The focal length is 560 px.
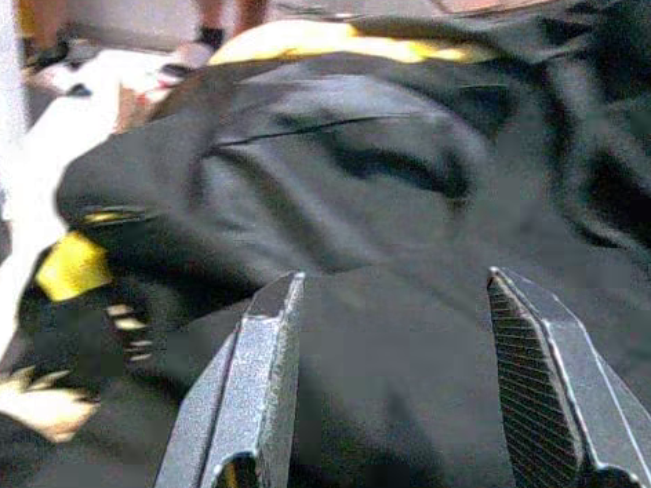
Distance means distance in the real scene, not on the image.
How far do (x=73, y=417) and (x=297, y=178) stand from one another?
0.365 feet

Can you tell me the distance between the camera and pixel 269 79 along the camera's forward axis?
0.25 meters

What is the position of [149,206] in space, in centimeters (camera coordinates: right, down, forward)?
(-6.4, -1.4, 20.5)

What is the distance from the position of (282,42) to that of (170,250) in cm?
15.5

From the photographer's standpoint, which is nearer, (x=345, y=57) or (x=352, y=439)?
(x=352, y=439)

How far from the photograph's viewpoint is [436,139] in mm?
213

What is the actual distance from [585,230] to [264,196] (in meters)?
0.11

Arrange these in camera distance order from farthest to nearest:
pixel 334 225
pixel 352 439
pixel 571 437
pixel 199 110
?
pixel 199 110 → pixel 334 225 → pixel 352 439 → pixel 571 437

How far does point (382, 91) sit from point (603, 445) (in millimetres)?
182

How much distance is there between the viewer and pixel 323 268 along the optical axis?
0.615 ft

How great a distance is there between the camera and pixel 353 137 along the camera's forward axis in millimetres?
206

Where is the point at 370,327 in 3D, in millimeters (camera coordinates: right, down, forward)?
(13, 24, 165)

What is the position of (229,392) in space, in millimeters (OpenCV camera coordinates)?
(-13, 20, 76)

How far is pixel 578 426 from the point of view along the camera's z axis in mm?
70

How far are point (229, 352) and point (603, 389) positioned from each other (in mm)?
52

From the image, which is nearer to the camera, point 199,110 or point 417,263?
point 417,263

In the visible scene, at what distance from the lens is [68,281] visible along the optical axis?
231mm

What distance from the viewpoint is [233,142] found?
21.4 centimetres

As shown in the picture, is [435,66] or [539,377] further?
[435,66]

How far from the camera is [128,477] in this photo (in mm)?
166

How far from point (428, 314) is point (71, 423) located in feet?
0.41

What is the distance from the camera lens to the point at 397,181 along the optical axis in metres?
0.20

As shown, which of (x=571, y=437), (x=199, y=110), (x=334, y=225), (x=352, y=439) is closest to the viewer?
(x=571, y=437)
